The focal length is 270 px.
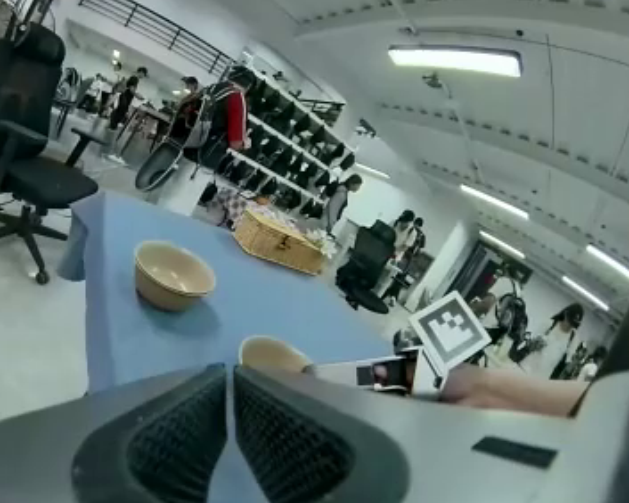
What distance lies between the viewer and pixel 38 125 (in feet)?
2.725

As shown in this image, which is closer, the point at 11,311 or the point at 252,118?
the point at 11,311

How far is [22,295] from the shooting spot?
2.514 ft

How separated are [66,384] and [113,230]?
84.8cm

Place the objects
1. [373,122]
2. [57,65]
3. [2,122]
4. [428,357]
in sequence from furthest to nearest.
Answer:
[373,122] → [57,65] → [2,122] → [428,357]

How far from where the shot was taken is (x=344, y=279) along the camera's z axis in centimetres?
294.1

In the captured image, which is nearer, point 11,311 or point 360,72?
point 11,311

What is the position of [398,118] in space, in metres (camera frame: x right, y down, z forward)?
(1.372, -1.983, 4.006)

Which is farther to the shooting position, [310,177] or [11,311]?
[310,177]

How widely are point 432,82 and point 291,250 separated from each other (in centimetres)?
250.2

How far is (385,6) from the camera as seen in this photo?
2.031 metres

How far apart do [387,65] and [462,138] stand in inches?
55.33

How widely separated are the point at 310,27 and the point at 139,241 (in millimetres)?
3494

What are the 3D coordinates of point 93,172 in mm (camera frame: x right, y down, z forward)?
(-2381, -882, 2213)

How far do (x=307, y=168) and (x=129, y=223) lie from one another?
10.275 feet

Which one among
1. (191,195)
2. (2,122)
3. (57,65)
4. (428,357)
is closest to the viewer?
(428,357)

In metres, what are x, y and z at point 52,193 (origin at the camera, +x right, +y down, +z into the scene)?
(-1.107, -0.245, 0.782)

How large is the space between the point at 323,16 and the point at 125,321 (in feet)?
11.848

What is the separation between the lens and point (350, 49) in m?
2.963

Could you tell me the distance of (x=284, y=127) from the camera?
2.966m

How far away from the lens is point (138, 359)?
225 millimetres

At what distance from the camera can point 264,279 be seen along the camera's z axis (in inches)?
25.73

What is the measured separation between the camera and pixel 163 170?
5.361ft
